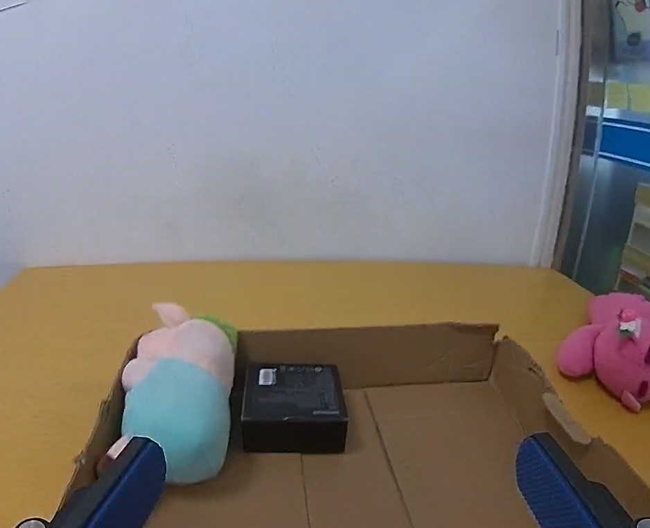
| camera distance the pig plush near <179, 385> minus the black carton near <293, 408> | -5.6 cm |
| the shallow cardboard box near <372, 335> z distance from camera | 50.4 cm |
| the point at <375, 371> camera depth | 51.4 cm |
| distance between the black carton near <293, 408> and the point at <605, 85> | 115.8 cm |
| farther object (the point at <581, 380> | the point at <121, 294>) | the point at <121, 294> |
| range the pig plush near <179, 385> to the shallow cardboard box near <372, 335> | 24.7 cm |
